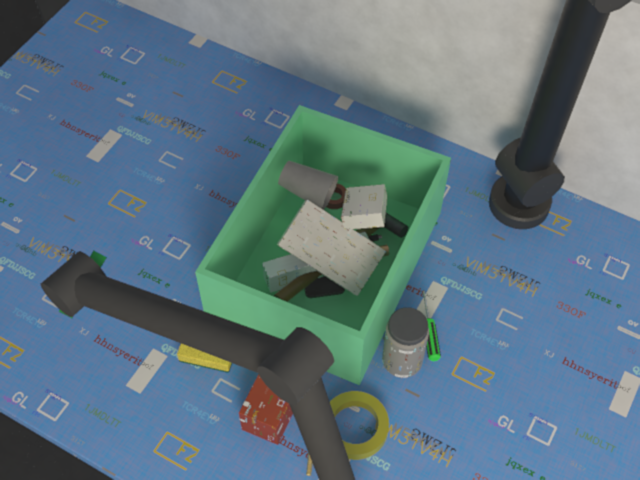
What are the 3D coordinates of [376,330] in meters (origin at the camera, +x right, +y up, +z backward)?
(0.095, -0.151, -1.533)

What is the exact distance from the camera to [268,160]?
163.3cm

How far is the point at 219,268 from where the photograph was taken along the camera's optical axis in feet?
5.175

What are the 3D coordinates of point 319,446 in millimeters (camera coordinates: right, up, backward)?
(-1, -248, -1099)

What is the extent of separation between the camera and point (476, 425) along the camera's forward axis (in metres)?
1.538

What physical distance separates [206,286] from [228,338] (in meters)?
0.504

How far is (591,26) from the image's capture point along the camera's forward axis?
1.360 m

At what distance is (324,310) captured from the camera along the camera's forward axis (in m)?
1.656

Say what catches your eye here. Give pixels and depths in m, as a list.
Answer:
- cup (308, 183): 1.596 m

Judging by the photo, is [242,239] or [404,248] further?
[242,239]

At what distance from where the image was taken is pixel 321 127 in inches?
67.37

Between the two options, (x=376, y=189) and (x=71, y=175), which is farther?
(x=71, y=175)

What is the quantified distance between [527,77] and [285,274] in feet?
1.829

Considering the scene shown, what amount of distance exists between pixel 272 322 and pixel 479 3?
0.648 m

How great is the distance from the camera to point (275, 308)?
4.868 ft

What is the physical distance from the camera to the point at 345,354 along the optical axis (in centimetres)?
150.6

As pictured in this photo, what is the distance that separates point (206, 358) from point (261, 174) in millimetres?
335
